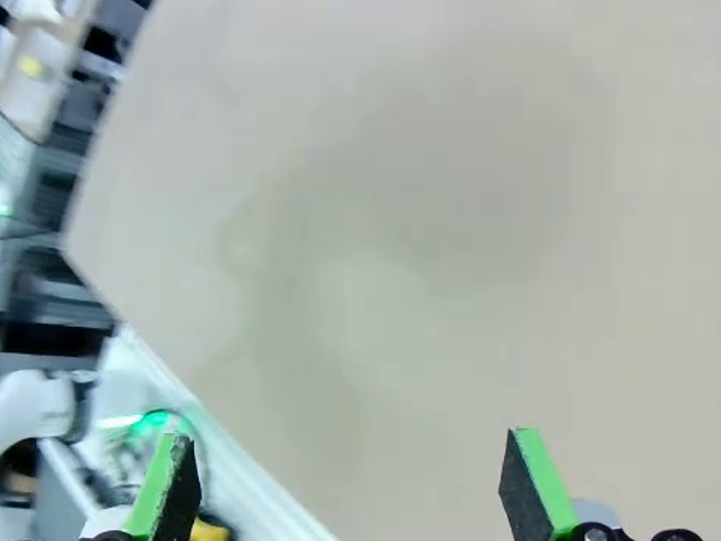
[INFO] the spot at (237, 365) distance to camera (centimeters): 59
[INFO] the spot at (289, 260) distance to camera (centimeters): 57
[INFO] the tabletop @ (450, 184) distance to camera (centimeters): 47
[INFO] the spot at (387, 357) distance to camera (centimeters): 48
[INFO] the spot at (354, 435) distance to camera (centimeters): 49
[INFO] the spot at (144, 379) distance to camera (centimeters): 92
